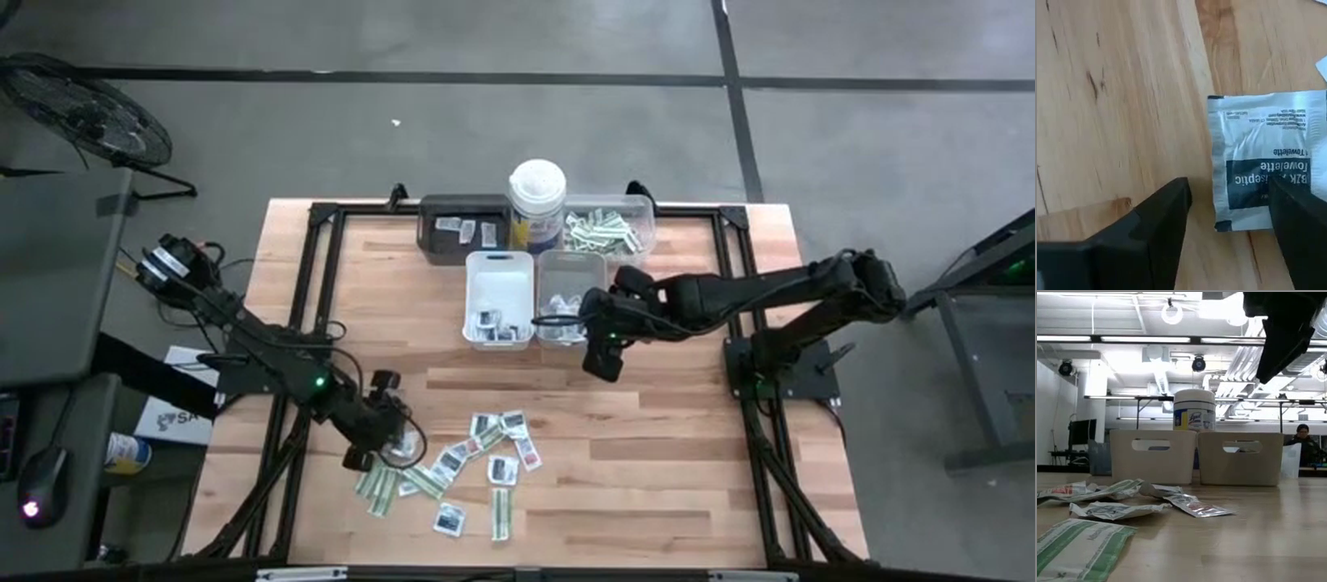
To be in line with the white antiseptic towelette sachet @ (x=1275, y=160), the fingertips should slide 1.4 cm to the right.
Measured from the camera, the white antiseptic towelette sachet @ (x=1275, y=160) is 9.3 cm away.
